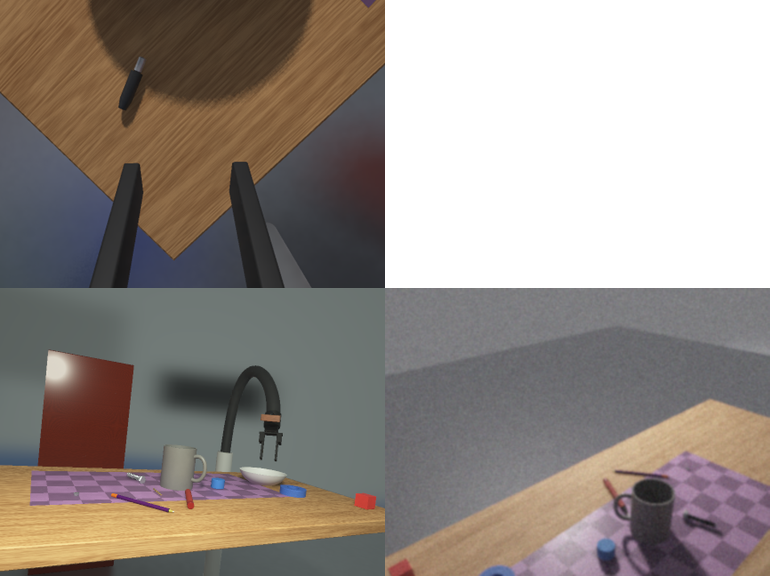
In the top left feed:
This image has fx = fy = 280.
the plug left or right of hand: left
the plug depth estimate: 19.1cm
